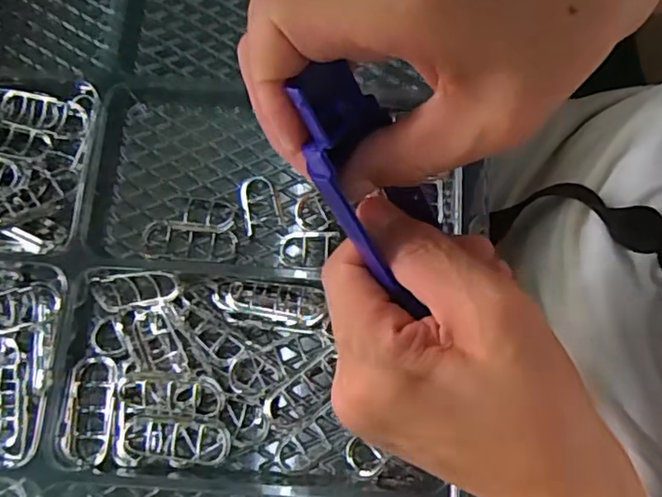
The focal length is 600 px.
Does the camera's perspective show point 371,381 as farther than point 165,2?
No

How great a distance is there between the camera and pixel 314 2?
0.17 m

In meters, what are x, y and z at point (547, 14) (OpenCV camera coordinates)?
(0.066, -0.071, 0.179)

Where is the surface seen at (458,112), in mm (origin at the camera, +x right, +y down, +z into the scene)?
(41, -44, 193)

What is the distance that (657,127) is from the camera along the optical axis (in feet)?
1.11

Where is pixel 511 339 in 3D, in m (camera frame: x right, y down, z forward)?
(0.060, 0.030, 0.201)

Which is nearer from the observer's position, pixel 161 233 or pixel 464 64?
pixel 464 64

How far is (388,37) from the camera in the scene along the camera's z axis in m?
0.17

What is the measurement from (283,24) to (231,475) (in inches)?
9.01

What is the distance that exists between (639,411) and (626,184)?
0.389 feet

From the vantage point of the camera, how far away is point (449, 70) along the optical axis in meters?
0.18

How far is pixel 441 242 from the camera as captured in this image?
0.22 m

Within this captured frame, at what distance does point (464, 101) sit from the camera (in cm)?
19.0

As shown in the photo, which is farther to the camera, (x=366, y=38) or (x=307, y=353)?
(x=307, y=353)

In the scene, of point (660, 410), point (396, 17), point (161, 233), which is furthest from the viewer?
point (161, 233)

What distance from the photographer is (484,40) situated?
17.7 cm

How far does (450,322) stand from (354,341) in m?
0.03

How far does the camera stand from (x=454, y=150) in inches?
7.85

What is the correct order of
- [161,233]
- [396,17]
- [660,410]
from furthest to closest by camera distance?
[161,233] > [660,410] > [396,17]

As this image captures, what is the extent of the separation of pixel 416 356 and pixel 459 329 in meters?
0.02

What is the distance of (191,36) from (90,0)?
68mm

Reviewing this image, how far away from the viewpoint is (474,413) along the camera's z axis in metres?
0.20
